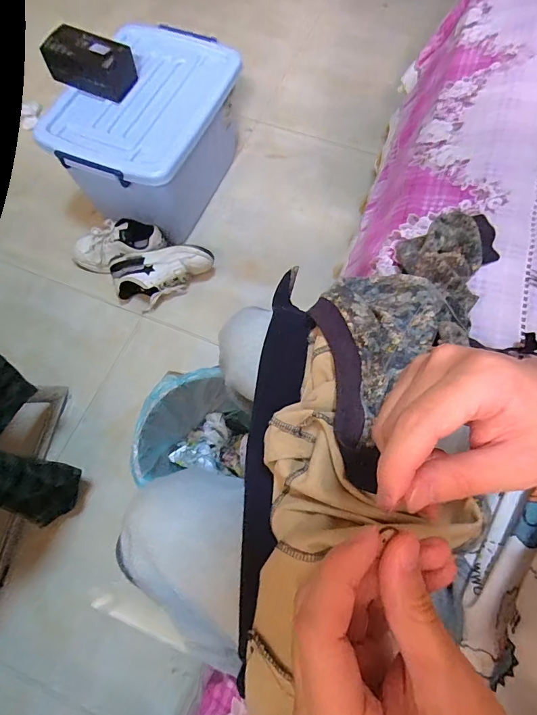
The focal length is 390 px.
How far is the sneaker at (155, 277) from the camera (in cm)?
104.3
